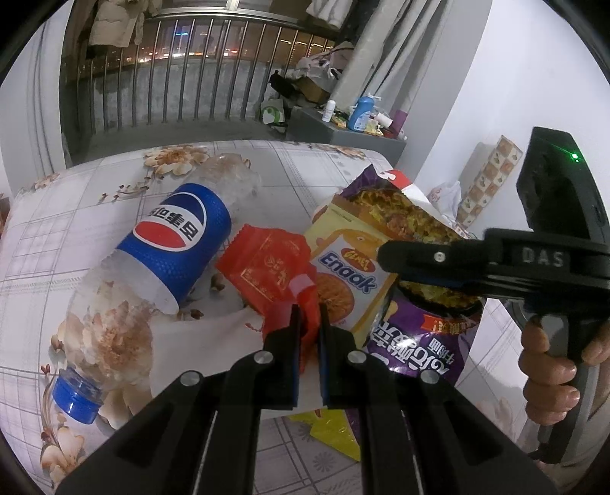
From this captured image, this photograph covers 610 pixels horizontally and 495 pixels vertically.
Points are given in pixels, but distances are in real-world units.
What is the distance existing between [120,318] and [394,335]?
7.66 inches

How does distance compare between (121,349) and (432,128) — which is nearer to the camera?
(121,349)

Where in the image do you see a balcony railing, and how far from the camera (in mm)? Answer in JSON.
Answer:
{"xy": [183, 88], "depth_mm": 1419}

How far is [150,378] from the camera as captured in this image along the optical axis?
11.4 centimetres

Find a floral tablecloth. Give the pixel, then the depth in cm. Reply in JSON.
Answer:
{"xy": [114, 198], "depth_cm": 20.5}

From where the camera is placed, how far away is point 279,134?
1.748 metres

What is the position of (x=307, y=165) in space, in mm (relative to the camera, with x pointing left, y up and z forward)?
(-5, 140, 346)

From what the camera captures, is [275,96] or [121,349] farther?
[275,96]

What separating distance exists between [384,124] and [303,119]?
429mm

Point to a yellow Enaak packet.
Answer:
(347, 274)

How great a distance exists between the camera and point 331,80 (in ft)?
3.541

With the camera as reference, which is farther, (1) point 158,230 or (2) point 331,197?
(2) point 331,197

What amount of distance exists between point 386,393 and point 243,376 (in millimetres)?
45

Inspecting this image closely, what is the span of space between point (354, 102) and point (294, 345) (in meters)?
1.396

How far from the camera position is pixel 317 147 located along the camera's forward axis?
0.397 m

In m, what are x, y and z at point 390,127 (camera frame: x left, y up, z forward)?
(-0.462, 0.688, 1.059)

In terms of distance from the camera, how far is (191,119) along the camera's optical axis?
5.445 feet

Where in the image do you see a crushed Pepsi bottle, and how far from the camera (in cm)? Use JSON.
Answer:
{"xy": [175, 244], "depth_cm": 12.5}

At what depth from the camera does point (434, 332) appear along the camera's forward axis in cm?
13.2

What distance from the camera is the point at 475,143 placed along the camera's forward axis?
1.168 meters

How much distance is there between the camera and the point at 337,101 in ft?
3.498

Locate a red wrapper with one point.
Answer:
[267, 267]
